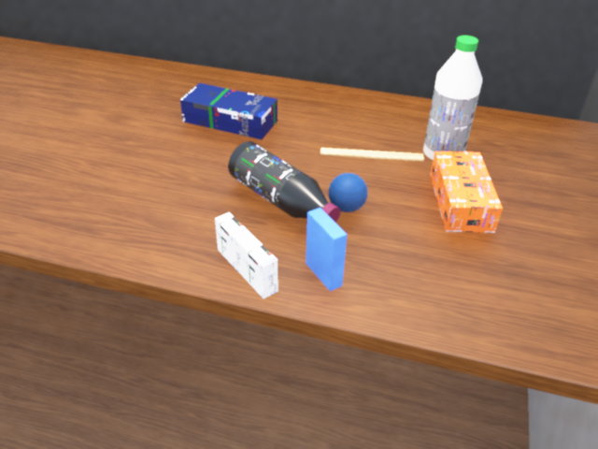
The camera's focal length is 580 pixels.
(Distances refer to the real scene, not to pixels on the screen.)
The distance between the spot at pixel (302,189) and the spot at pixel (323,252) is 12.3 centimeters.
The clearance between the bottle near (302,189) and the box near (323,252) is 4.0 centimeters.
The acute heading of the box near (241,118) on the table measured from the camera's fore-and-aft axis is 70°.
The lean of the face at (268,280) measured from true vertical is 0°.
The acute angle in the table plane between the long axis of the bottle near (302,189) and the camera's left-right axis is 46°.
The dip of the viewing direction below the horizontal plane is 40°.
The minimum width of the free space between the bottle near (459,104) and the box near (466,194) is 3.5 centimeters.
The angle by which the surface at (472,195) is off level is 0°.
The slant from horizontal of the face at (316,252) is 90°.
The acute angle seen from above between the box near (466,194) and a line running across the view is 89°.
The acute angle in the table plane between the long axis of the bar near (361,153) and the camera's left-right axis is 5°.
